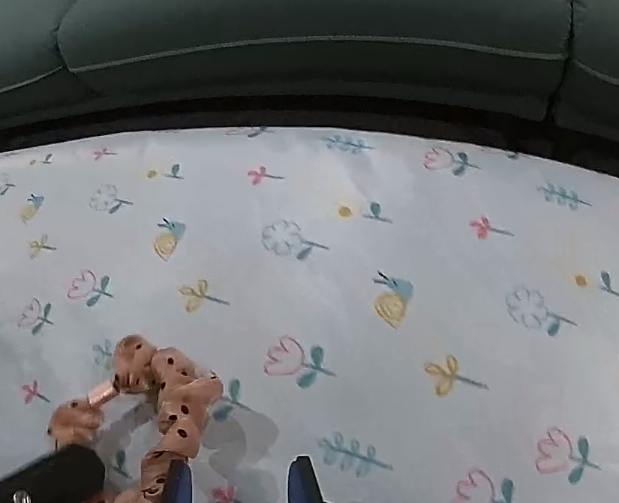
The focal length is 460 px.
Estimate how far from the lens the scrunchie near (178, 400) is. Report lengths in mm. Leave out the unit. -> 129
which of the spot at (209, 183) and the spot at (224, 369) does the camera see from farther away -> spot at (209, 183)
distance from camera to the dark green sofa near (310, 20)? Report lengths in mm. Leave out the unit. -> 505
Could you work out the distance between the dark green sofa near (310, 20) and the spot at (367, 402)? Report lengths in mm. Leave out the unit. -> 486
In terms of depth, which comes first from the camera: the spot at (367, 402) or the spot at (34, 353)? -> spot at (367, 402)
